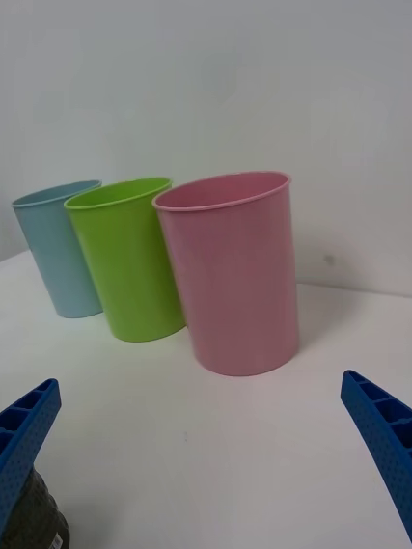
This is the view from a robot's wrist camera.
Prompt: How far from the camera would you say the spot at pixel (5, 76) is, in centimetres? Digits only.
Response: 91.7

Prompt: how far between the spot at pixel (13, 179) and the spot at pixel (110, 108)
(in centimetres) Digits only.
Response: 50.3

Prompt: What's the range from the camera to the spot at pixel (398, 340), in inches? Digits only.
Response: 19.0

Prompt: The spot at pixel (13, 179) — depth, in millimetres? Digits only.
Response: 1099

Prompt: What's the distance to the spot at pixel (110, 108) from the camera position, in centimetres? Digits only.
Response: 76.4

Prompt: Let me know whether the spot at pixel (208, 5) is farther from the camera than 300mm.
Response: yes

